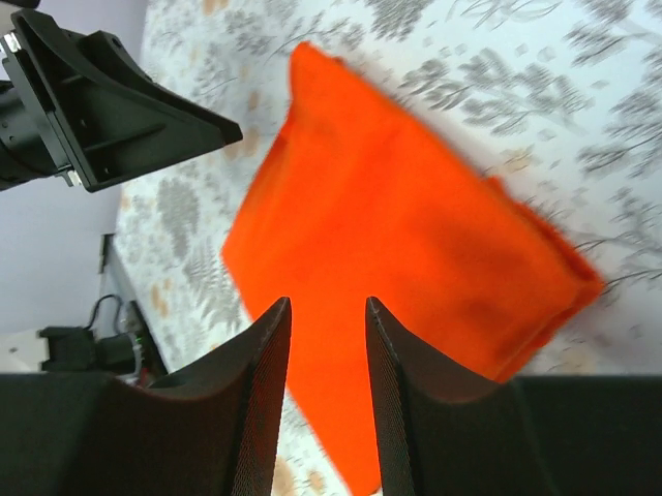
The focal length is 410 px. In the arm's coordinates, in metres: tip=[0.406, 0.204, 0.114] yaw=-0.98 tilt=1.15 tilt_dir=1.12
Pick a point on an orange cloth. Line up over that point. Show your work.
Orange cloth: at (362, 207)
Where the gripper would land: (455, 294)
Error right in the image ≈ -0.062 m
Error up in the image ≈ 0.050 m
Image right, in the arm's axes = (cos(yaw), sin(yaw)) = (cos(-0.98), sin(-0.98)) = (0.557, -0.830)
Image up, in the arm's axes = (-sin(yaw), cos(yaw)) = (0.830, 0.557)
Move = error right × image right + error up × image up = -0.062 × (0.557, -0.830) + 0.050 × (0.830, 0.557) = (0.007, 0.079) m
New position = tip + move = (0.406, 0.204) + (0.007, 0.079) = (0.413, 0.283) m
Length of the move = √(0.007² + 0.079²) = 0.079 m
Lined up to begin with (within 0.02 m)? 0.079 ≥ 0.02, so no
